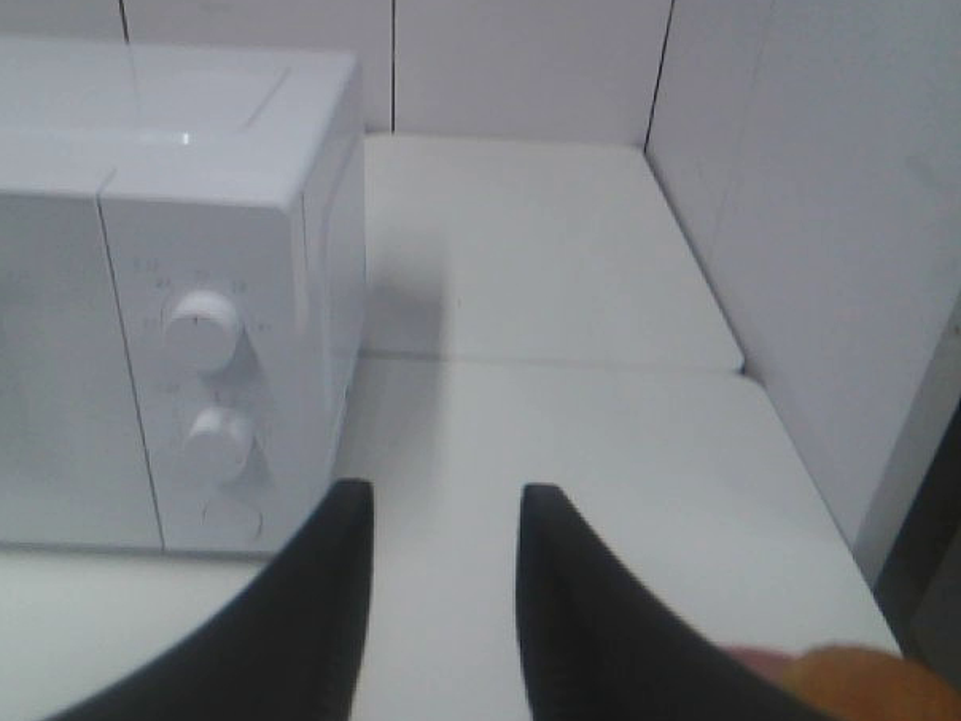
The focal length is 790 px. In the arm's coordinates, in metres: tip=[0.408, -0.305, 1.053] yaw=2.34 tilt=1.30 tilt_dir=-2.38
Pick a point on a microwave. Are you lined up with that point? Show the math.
Microwave: pixel (132, 298)
Going straight down, the gripper lands: below the image
Error right in the image ≈ -0.131 m
Error up in the image ≈ 0.216 m
Image right, in the arm's axes = (cos(yaw), sin(yaw)) = (cos(2.34), sin(2.34)) = (-0.696, 0.718)
Image up, in the arm's axes = (-sin(yaw), cos(yaw)) = (-0.718, -0.696)
Move = error right × image right + error up × image up = -0.131 × (-0.696, 0.718) + 0.216 × (-0.718, -0.696) = (-0.064, -0.244) m
New position = tip + move = (0.408, -0.305) + (-0.064, -0.244) = (0.344, -0.549) m
Distance to move = √((-0.064)² + (-0.244)²) = 0.252 m
Lined up (within 0.02 m)? 0.252 ≥ 0.02, so no
